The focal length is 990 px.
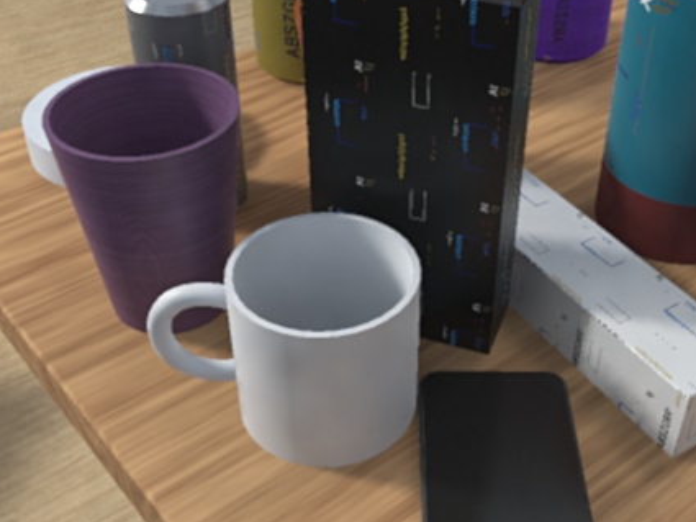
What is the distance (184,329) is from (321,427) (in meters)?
0.115

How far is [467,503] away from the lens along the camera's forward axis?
1.345 ft

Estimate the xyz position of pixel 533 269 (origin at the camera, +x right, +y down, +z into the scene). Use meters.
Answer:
(0.091, 0.004, 0.484)

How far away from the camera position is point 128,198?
0.440 m

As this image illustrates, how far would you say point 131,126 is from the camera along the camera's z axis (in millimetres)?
504

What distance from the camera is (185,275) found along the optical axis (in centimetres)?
48.0

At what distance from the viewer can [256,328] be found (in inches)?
15.66

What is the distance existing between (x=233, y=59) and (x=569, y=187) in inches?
8.52

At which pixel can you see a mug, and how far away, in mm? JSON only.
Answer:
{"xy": [313, 373], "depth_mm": 401}

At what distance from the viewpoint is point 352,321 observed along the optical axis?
0.487 meters

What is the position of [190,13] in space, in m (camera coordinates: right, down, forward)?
(-0.078, -0.122, 0.495)

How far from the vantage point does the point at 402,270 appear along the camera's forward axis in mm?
442

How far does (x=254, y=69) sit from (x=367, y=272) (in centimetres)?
30.5

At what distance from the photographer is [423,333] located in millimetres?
495

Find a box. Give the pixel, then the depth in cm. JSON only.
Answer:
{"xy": [424, 115], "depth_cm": 41.7}
